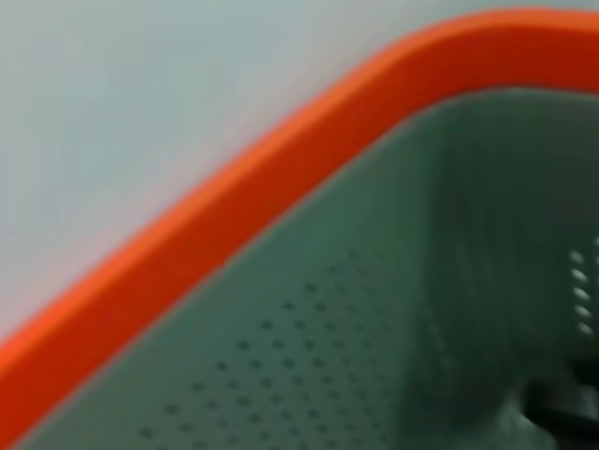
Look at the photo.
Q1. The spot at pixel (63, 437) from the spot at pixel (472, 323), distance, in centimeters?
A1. 16.4cm

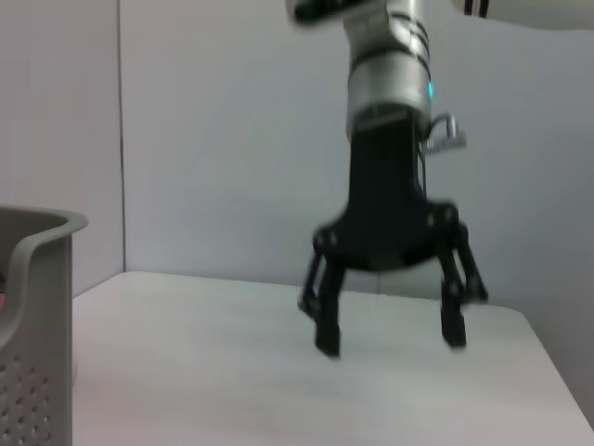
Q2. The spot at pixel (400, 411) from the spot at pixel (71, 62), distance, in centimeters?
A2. 54.3cm

